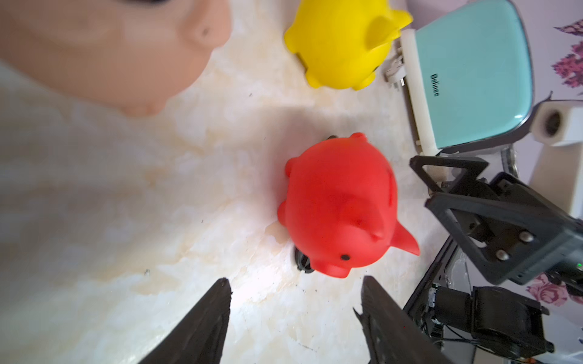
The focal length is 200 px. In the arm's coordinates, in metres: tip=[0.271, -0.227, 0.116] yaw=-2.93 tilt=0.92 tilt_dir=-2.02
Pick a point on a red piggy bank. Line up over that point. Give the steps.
Red piggy bank: at (337, 213)
Where the gripper would land: (217, 258)
Gap right in the image ≈ 0.054 m
Gap up in the image ≈ 0.034 m
Image right, in the arm's axes = (cos(yaw), sin(yaw)) = (cos(-2.93), sin(-2.93)) = (-0.978, -0.210)
Image up, in the arm's axes = (-sin(yaw), cos(yaw)) = (0.210, -0.978)
Move = gap right × image right + gap up × image up = 0.054 × (-0.978, -0.210) + 0.034 × (0.210, -0.978) = (-0.046, -0.045) m
Goal = tip + move = (0.271, -0.227) + (-0.046, -0.045) = (0.225, -0.272) m
Distance to move = √((-0.046)² + (-0.045)²) = 0.064 m
Lined up to begin with (within 0.02 m)? 0.064 ≥ 0.02, so no
